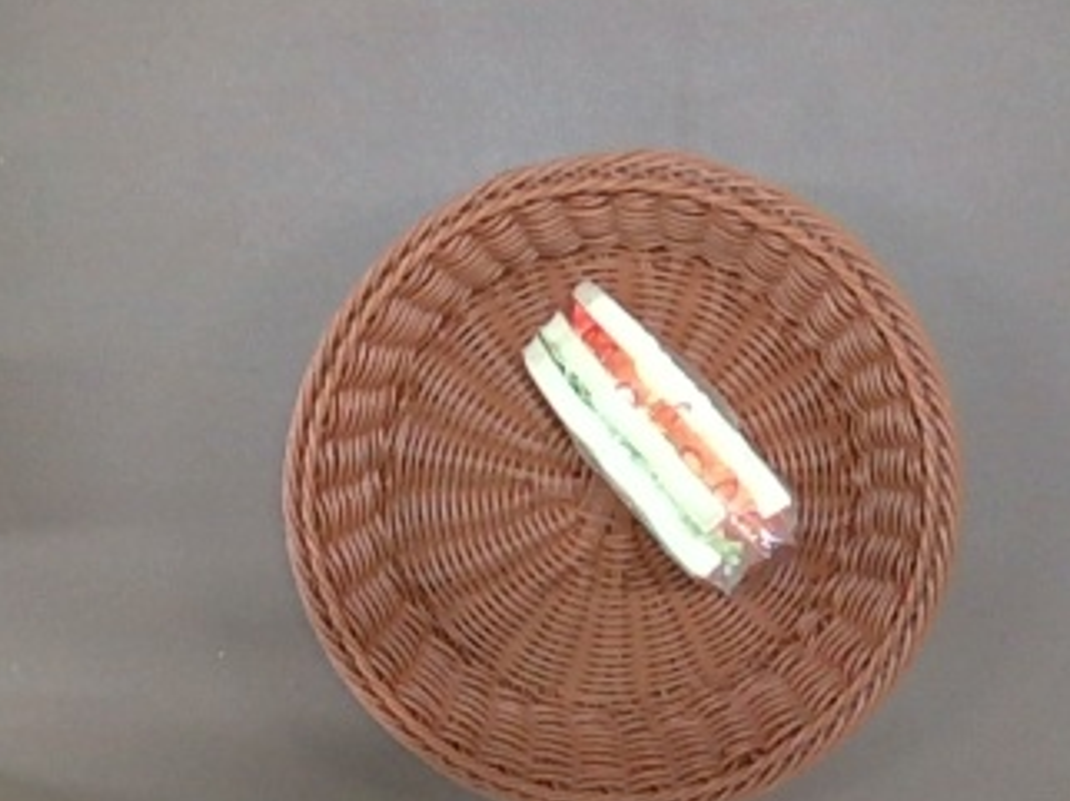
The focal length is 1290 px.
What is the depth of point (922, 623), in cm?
56.2
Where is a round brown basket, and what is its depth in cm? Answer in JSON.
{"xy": [430, 679], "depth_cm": 60.2}
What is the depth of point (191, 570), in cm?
62.7
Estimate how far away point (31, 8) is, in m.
0.588
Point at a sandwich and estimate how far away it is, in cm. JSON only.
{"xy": [659, 433], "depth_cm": 50.9}
